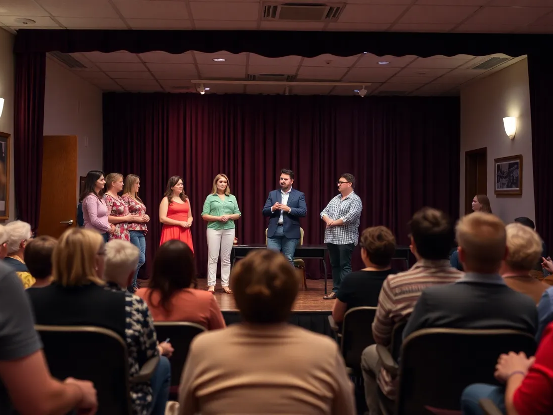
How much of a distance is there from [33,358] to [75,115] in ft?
23.7

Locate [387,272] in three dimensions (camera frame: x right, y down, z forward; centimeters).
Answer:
(59, 34, 302)

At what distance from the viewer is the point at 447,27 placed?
18.5 feet

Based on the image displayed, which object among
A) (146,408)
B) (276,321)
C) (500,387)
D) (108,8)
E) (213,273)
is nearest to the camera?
(276,321)

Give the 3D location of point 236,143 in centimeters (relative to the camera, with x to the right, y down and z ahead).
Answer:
(-65, -103, 919)

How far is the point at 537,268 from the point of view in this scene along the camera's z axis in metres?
3.58

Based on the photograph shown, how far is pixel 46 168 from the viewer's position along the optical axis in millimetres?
6607

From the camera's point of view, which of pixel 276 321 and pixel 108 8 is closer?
pixel 276 321

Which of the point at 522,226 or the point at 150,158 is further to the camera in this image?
the point at 150,158

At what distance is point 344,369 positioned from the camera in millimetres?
1278

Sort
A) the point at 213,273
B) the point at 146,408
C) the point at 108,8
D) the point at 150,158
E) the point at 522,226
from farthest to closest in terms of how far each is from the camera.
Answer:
the point at 150,158 → the point at 213,273 → the point at 108,8 → the point at 522,226 → the point at 146,408

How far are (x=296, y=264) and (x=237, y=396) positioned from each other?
6282 mm

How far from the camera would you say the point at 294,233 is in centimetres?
657

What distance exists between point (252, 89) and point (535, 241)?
6.78m

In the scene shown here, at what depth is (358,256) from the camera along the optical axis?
9.16 meters

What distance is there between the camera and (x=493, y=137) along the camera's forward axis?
761 cm

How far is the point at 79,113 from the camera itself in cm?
790

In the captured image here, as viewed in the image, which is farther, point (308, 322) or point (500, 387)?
point (308, 322)

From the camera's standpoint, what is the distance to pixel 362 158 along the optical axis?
9.28m

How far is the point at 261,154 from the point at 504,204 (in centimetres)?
380

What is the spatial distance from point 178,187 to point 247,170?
2767 millimetres

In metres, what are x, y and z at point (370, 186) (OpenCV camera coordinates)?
(1.54, -0.34, 9.30)

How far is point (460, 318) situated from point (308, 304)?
4194 mm
